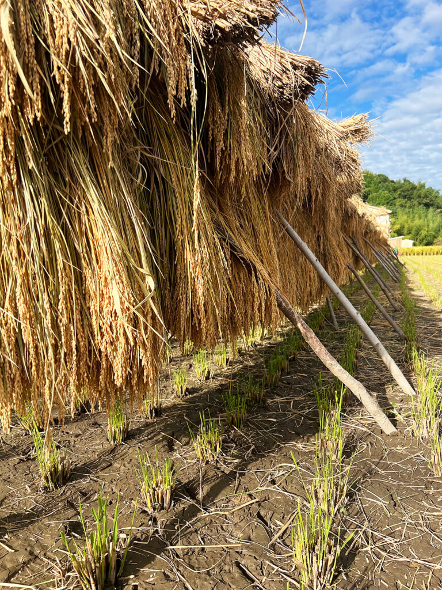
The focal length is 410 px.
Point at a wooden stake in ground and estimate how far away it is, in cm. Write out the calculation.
Pixel: (322, 350)
Opposite edges: (226, 237), (392, 434)
Apparent size = √((392 − 226)² + (434 − 237)²) = 258 px
True size ≈ 125.0 cm
Depth = focal length × true size ÷ apparent size = 410 × 125.0 ÷ 258 = 198.6 cm
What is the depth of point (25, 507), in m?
1.639
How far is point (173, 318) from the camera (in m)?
1.586
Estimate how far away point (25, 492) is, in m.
1.715
